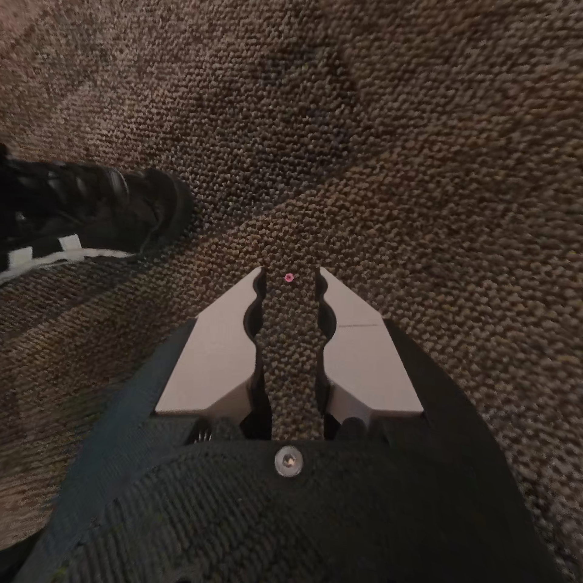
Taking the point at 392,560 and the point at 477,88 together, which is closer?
the point at 392,560

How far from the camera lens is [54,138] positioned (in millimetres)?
306

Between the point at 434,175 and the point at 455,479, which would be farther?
the point at 434,175

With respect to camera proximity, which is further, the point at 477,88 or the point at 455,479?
the point at 477,88

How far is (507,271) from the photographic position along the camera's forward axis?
0.573 feet

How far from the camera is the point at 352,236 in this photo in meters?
0.205

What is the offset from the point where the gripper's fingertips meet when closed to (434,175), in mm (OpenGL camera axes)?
(112, 77, -36)

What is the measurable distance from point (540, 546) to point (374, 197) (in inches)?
7.94

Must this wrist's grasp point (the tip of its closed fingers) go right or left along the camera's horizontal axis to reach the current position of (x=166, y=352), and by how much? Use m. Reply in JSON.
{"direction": "left", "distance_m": 0.041}

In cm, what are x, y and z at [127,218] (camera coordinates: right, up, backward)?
(-14.1, 6.3, -21.1)

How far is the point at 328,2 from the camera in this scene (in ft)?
0.711

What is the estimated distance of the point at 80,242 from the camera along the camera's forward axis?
194 mm

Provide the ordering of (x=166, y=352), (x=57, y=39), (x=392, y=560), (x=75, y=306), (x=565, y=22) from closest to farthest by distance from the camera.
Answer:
(x=392, y=560) < (x=166, y=352) < (x=565, y=22) < (x=75, y=306) < (x=57, y=39)

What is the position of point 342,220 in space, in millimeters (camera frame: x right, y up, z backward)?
(43, 60, -208)

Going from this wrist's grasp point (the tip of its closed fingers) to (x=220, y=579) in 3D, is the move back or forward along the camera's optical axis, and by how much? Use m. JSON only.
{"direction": "back", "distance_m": 0.116}

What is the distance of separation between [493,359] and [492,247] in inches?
3.16

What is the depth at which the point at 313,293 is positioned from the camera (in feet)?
0.697

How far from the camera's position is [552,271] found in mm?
167

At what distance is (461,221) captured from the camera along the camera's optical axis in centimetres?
18.4

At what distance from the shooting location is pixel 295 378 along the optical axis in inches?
8.43

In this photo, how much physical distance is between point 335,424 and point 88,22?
1.734 ft

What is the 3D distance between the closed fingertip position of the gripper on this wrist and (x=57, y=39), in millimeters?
456

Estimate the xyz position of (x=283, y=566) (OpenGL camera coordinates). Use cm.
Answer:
(-0.1, -4.3, -3.8)

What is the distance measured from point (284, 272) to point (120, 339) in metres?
0.200

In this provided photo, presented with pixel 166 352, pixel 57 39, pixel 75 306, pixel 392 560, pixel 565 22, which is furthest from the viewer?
pixel 57 39

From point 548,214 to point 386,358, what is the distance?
0.188m

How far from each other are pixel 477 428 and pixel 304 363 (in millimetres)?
159
